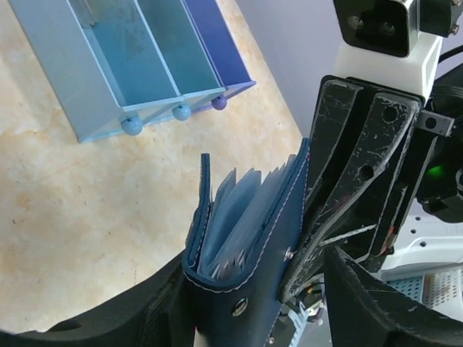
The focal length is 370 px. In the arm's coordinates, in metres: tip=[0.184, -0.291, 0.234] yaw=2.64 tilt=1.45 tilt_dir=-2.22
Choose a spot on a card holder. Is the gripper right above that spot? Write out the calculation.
Card holder: at (252, 217)
Where the gripper would land: (262, 255)
Offset right in the picture: about -0.023 m
Offset up in the picture: about 0.004 m
Picture right, in the arm's axes = (cos(yaw), sin(yaw)) = (cos(2.64), sin(2.64)) = (-0.877, 0.481)
Picture up, in the arm's axes = (-sin(yaw), cos(yaw)) = (-0.481, -0.877)
Move = offset right * picture right + offset up * picture up = -0.023 * (-0.877, 0.481) + 0.004 * (-0.481, -0.877) = (0.018, -0.015) m
Goal = tip + move = (0.184, -0.291) + (0.018, -0.015) = (0.202, -0.306) m
Distance to move = sqrt(0.018^2 + (-0.015)^2) = 0.023 m
Lined up (within 0.02 m)? 0.023 >= 0.02, so no
